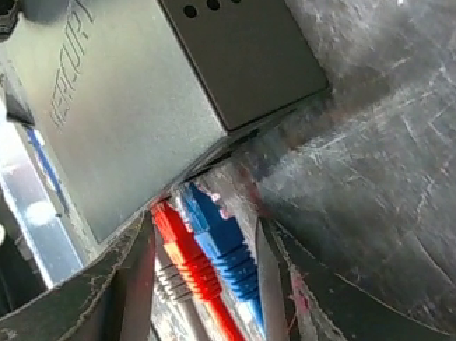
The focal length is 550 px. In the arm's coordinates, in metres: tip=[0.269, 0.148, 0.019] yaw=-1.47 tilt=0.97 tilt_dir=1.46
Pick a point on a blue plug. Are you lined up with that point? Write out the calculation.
Blue plug: at (218, 234)
Where the gripper would land if lowered straight down: (207, 234)
Offset right in the image ≈ 0.003 m
Offset up in the image ≈ 0.001 m
Image right, in the arm's axes = (cos(yaw), sin(yaw)) = (cos(-1.47), sin(-1.47)) = (0.101, -0.995)
Image up, in the arm's axes = (-sin(yaw), cos(yaw)) = (0.995, 0.101)
Move = offset right · image right + offset up · image up = 0.003 · (0.101, -0.995) + 0.001 · (0.995, 0.101) = (0.001, -0.003) m
Target = tip + move = (0.269, 0.148) + (0.001, -0.003) = (0.270, 0.145) m
Length of the move = √(0.001² + (-0.003)²) = 0.003 m
Lined up (within 0.02 m)? 0.003 < 0.02, so yes
